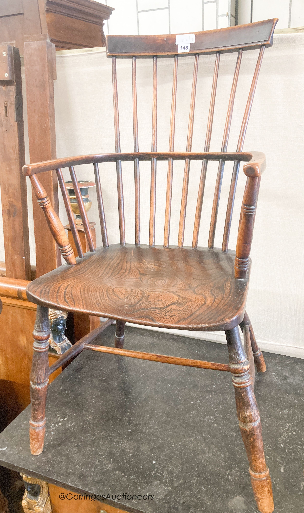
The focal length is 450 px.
For a two-finger grasp, how wide is the chair foot located at (x=39, y=379) (cm)? Reply in plain English. Answer: Approximately 4 centimetres.
What would you say the width of the wooden upright post located at (x=42, y=138) is (cm)? Reply in plain English. Answer: 8 centimetres, roughly.
how big is the armchair arm rest located at (x=157, y=155) lengthwise
(Unit: cm) Reply in plain English. Answer: close to 66 centimetres
I'm curious how long the chair foot located at (x=39, y=379) is. (Unit: cm) Reply in plain English. Answer: Somewhere around 35 centimetres.
What's the span of the elm seat along its longest direction (cm)? Reply in plain English. Answer: I'd say 50 centimetres.
Give me the depth of the armchair arm rest located at (x=157, y=155). (Unit: cm) Reply in plain English. Answer: Around 132 centimetres.
